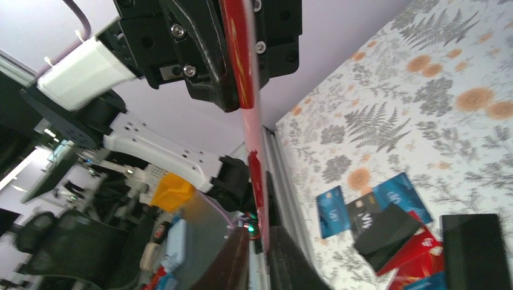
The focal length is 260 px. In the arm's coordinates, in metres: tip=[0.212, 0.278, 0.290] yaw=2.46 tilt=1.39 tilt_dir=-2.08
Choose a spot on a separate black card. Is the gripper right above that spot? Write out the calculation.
Separate black card: pixel (475, 241)
Going straight down, the gripper lands: below the picture
Offset right in the picture: about 0.048 m
Offset up in the picture: about 0.102 m
Picture right, in the arm's axes = (cos(yaw), sin(yaw)) = (cos(2.46), sin(2.46)) = (-0.777, 0.630)
Picture up, in the arm's axes = (-sin(yaw), cos(yaw)) = (-0.630, -0.777)
Move = offset right * picture right + offset up * picture up = 0.048 * (-0.777, 0.630) + 0.102 * (-0.630, -0.777) = (-0.102, -0.049) m
New position = tip + move = (0.212, 0.278) + (-0.102, -0.049) = (0.110, 0.229) m
Distance to move = sqrt((-0.102)^2 + (-0.049)^2) = 0.113 m
Lined up (within 0.02 m)? 0.113 >= 0.02, so no
